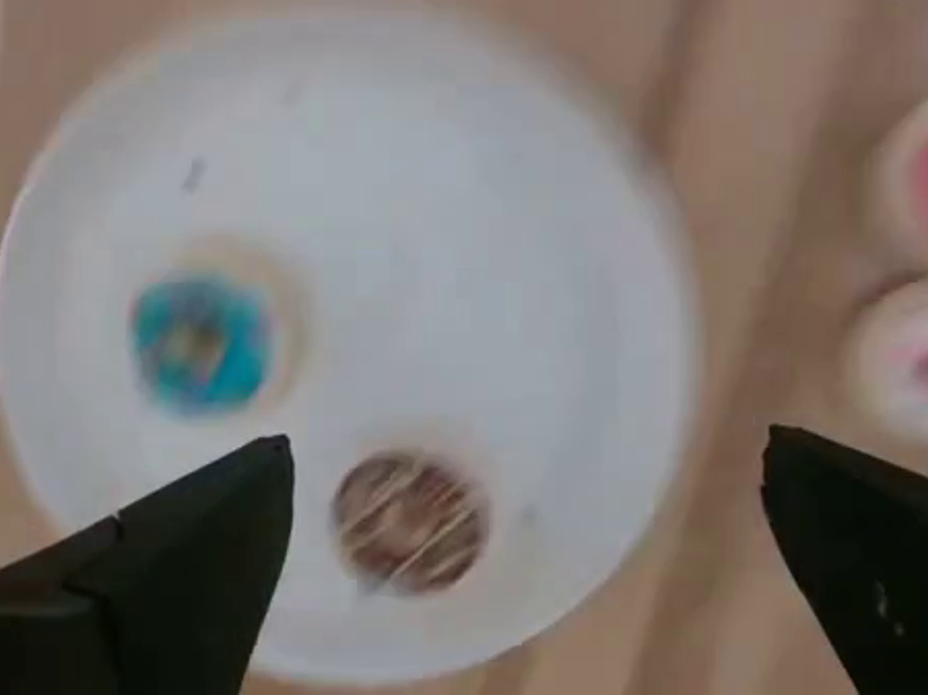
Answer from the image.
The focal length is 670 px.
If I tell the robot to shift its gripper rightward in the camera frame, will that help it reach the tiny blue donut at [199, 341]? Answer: No.
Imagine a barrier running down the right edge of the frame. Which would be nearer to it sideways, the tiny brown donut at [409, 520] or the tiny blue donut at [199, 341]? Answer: The tiny brown donut.
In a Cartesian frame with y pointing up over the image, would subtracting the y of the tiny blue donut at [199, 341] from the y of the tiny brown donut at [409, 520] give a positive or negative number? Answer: Negative.
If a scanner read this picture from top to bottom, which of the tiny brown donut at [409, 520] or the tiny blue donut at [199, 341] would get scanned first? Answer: The tiny blue donut.
